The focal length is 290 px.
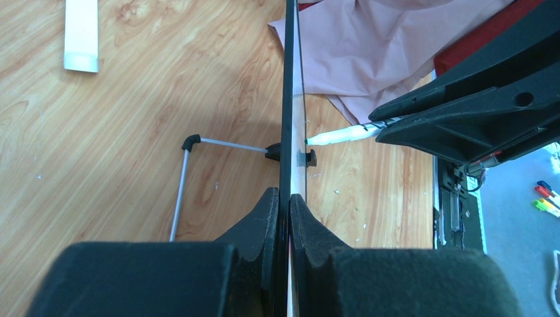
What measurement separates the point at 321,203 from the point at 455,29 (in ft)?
0.978

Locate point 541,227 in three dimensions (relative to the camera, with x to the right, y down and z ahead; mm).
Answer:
(579, 149, 635)

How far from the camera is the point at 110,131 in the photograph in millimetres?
299

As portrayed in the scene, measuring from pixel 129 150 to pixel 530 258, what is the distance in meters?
0.736

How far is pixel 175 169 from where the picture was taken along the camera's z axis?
0.315 meters

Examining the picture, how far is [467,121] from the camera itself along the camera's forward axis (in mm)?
177

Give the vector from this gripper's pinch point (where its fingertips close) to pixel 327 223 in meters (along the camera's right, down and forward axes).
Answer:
(0.058, 0.064, 0.230)

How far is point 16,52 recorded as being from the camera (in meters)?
0.287

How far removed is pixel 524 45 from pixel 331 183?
0.906ft

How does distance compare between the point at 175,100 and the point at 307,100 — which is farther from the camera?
the point at 307,100

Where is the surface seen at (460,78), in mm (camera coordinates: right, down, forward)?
(109, -51, 175)

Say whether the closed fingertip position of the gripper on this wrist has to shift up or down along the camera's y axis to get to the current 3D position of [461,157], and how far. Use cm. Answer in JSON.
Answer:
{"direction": "up", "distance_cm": 2.1}

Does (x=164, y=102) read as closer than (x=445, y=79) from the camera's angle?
No

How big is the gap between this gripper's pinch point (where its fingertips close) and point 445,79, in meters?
0.128

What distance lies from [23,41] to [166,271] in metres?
0.393

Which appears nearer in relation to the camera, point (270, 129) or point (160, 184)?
point (160, 184)

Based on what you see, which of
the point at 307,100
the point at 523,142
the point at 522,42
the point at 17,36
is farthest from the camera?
the point at 307,100

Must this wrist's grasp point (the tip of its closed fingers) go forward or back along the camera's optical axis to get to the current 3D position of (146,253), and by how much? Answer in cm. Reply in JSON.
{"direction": "back", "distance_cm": 11.7}

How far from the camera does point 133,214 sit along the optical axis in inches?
10.96

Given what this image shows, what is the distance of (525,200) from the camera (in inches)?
25.60

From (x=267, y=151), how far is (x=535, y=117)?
0.895 feet

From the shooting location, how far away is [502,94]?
161 millimetres

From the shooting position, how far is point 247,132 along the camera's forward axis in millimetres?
379

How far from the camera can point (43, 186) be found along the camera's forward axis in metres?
0.254

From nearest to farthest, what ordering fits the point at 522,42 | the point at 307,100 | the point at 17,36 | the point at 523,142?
the point at 522,42
the point at 523,142
the point at 17,36
the point at 307,100

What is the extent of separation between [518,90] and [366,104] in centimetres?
33.6

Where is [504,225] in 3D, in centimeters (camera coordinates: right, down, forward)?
(44.2, 12.9, 56.7)
